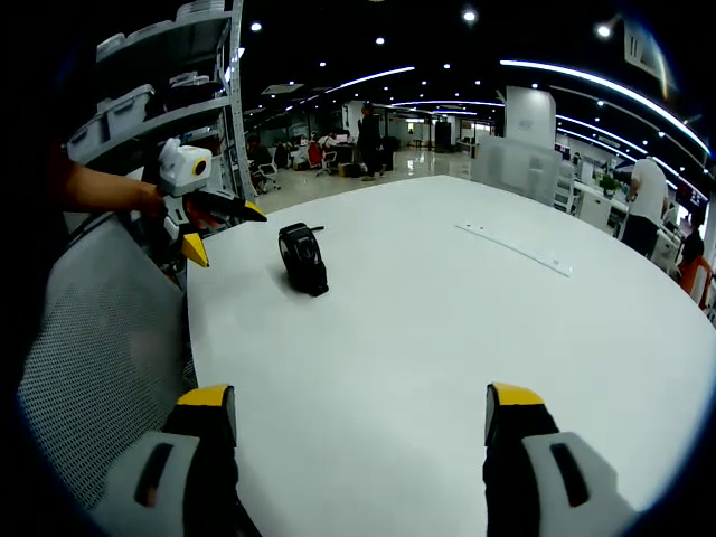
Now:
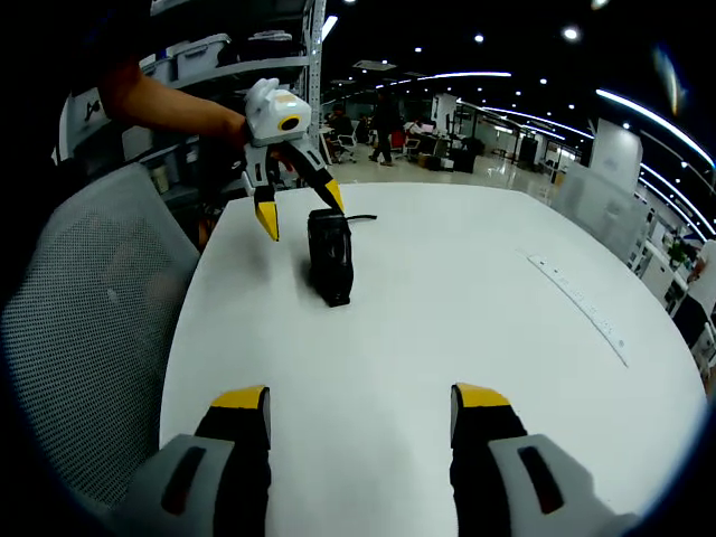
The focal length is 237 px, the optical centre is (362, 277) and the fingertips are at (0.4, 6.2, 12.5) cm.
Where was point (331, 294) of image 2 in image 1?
[313, 287]
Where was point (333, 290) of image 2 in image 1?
[314, 283]
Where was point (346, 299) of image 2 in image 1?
[325, 287]
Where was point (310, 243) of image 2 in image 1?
[283, 254]
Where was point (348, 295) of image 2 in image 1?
[326, 284]
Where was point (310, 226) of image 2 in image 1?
[282, 240]
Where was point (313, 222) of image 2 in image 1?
[286, 236]
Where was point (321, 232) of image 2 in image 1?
[295, 241]
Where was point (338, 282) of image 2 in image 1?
[316, 276]
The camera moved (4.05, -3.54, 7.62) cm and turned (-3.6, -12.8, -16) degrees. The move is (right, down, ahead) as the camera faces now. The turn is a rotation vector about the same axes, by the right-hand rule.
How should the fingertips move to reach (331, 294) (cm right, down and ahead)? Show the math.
Same point in image 1: (313, 287)
Lens distortion: small
With the camera's turn undone = (313, 287) rotated by (3.6, 12.8, 16) degrees = (367, 266)
Parallax in x = 367 - 331 = 36 px
Pixels from centre = 367 - 362 = 5 px
Depth = (focal length * move right - pixels from centre * move ahead) / parallax = (237 * 4.05 - 5 * 7.62) / 36 = (959.85 - 38.1) / 36 = 921.75 / 36 = 25.6 cm
Right of the camera = (x - centre x) * depth / focal length = (331 - 362) * 25.6 / 237 = -3.3 cm
Down from the camera = (y - centre y) * depth / focal length = (294 - 277) * 25.6 / 237 = 1.8 cm
From the fingertips = (right, down, depth) - fingertips = (-3.3, 1.8, 25.6) - (0.4, 6.2, 12.5) = (-3.7, -4.4, 13.1) cm
If I closed now, would that point be between the fingertips? no
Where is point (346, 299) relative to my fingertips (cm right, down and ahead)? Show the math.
Same point in image 1: (325, 287)
Lens distortion: small
With the camera's turn undone = (325, 287) rotated by (3.6, 12.8, 16) degrees = (378, 269)
Parallax in x = 378 - 346 = 32 px
Pixels from centre = 378 - 362 = 16 px
Depth = (focal length * move right - pixels from centre * move ahead) / parallax = (237 * 4.05 - 16 * 7.62) / 32 = (959.85 - 121.92) / 32 = 837.93 / 32 = 26.2 cm
Right of the camera = (x - centre x) * depth / focal length = (346 - 362) * 26.2 / 237 = -1.8 cm
Down from the camera = (y - centre y) * depth / focal length = (299 - 277) * 26.2 / 237 = 2.4 cm
From the fingertips = (right, down, depth) - fingertips = (-1.8, 2.4, 26.2) - (0.4, 6.2, 12.5) = (-2.2, -3.8, 13.7) cm
If I closed now, would that point be between the fingertips? no
